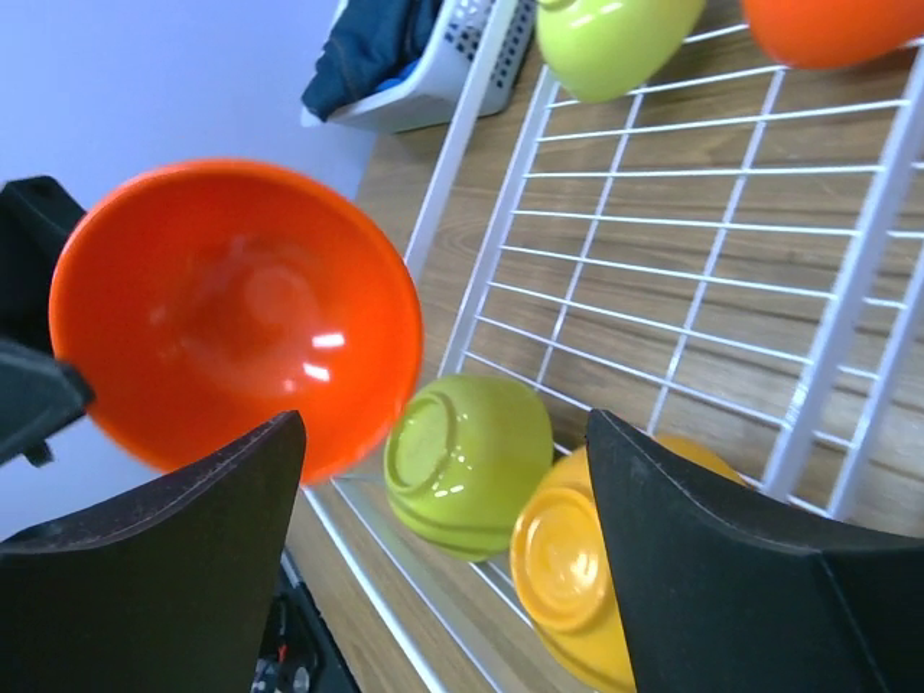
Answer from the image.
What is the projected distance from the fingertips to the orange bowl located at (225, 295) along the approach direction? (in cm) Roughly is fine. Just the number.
7
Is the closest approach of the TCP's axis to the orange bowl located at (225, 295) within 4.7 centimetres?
No
